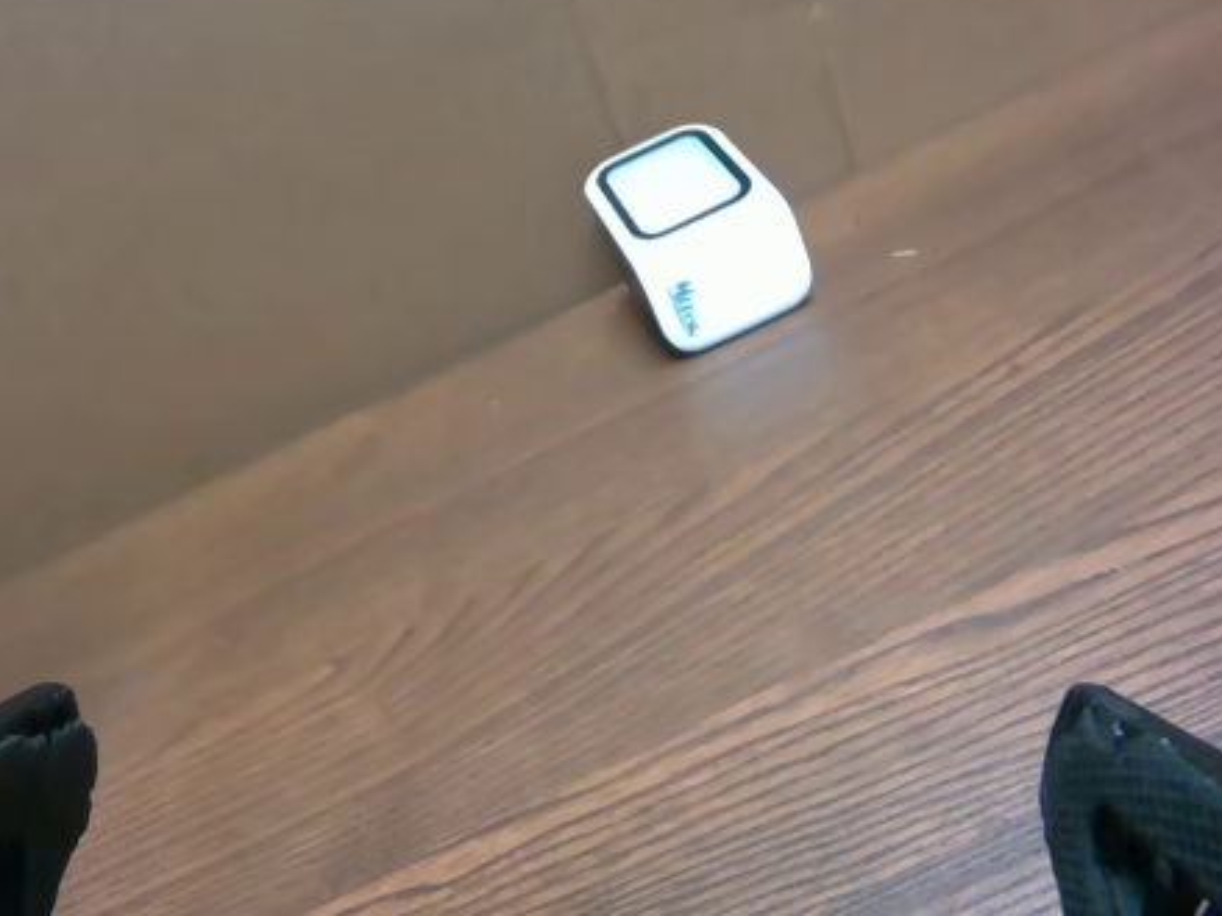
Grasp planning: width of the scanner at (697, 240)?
Looks like 3.7 in.
